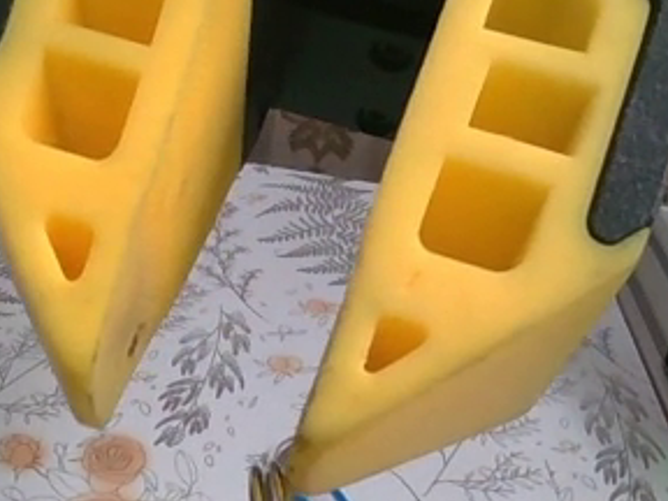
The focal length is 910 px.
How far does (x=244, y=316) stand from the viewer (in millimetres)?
478

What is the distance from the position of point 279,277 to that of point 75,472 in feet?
0.620

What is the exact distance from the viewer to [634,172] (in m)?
0.090

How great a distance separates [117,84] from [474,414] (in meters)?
0.051

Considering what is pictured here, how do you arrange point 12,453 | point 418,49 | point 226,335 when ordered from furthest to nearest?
point 226,335
point 12,453
point 418,49

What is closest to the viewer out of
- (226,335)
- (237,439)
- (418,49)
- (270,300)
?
(418,49)

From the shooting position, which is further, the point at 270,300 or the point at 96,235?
the point at 270,300

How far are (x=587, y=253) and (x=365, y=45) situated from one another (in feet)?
0.222

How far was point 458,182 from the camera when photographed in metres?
0.091

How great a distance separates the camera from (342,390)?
0.274ft

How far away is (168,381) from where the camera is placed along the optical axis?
42.1cm

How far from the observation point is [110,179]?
0.088 m

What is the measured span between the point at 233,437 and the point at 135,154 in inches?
12.65

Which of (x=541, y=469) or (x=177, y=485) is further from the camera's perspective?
(x=541, y=469)

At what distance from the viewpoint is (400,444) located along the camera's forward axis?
9.1cm

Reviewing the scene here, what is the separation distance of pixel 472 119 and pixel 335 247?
0.460 meters

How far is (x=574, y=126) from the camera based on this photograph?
95 mm

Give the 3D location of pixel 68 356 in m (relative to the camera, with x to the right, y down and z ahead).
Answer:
(-0.025, 0.010, 0.084)

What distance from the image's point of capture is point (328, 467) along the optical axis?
0.281 ft

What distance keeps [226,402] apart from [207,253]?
133 millimetres

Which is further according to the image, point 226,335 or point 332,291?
point 332,291

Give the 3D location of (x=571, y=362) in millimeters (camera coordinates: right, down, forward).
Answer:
(126, 61, 491)

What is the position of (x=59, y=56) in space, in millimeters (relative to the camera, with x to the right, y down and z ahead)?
(-28, -20, 92)
